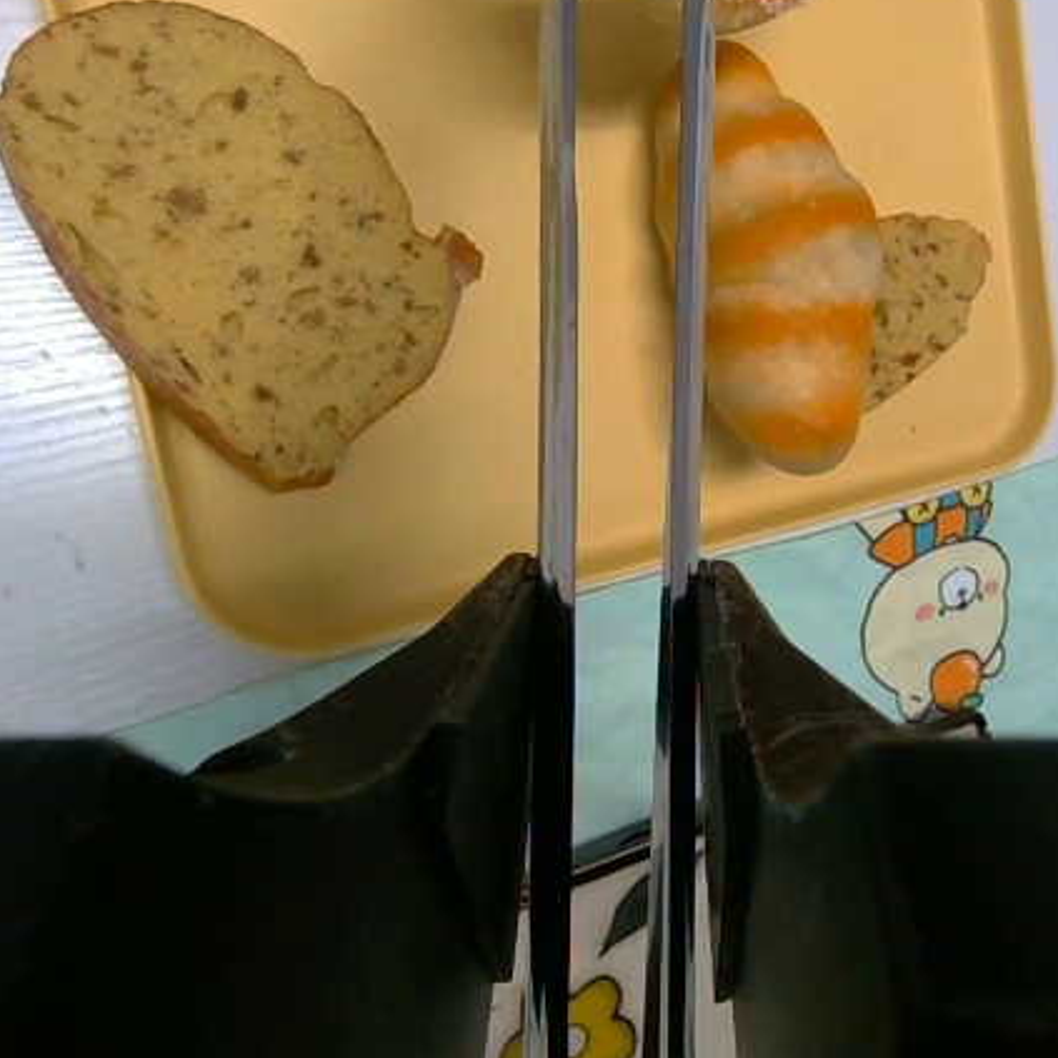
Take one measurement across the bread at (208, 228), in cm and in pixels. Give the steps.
Physical span ≈ 8.0 cm
Opposite edges: (104, 333), (341, 96)
Span in pixels = sqrt((341 - 104)^2 + (333 - 96)^2) = 335 px
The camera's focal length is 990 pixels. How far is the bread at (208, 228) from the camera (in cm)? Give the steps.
Distance = focal length * physical span / span in pixels = 990 * 8.0 / 335 = 23.6 cm
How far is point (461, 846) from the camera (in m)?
0.084
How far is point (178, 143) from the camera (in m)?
0.224
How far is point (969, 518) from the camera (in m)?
0.372
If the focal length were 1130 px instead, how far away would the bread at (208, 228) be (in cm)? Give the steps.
Distance = focal length * physical span / span in pixels = 1130 * 8.0 / 335 = 27.0 cm
